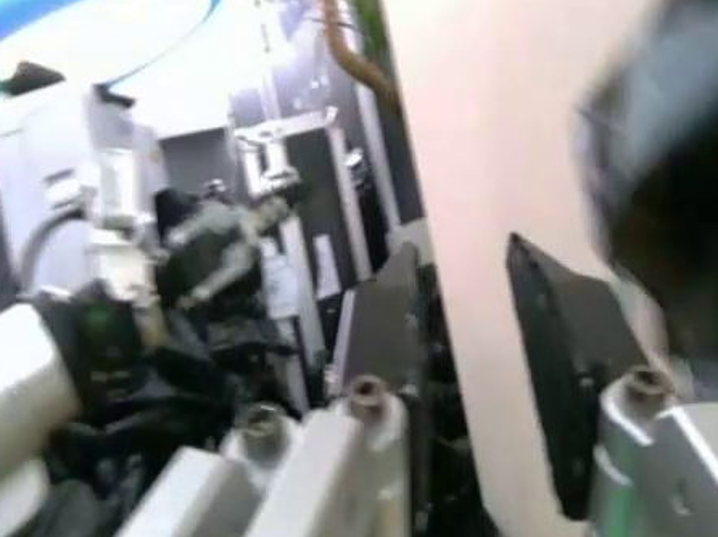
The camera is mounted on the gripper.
The depth of the surface at (474, 196) is 706 mm.
The Euclidean distance from the surface at (461, 166) to the surface at (474, 196) measures 37 mm.
Measured from the camera, the closer of the surface at (462, 475) and the surface at (372, 163) is the surface at (462, 475).
